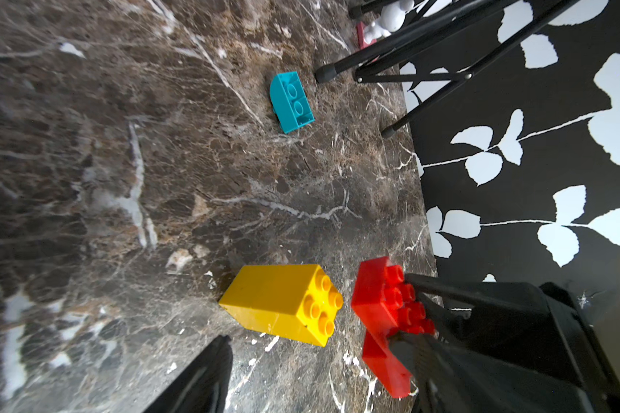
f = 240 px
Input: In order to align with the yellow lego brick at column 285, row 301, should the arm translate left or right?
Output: Left
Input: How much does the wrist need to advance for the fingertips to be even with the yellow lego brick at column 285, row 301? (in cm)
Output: 3.8 centimeters
